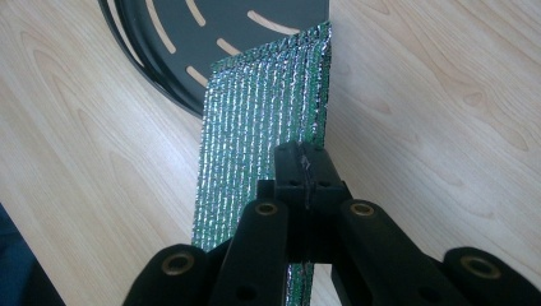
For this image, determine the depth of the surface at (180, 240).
25.7 cm
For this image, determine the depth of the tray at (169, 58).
27.5 cm
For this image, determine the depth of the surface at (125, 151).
27.3 cm
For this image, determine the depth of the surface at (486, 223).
22.5 cm
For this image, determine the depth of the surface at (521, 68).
23.3 cm
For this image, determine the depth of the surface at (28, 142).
29.0 cm
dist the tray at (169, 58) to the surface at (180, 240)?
17.7 cm
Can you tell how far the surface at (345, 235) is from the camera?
6.8 cm
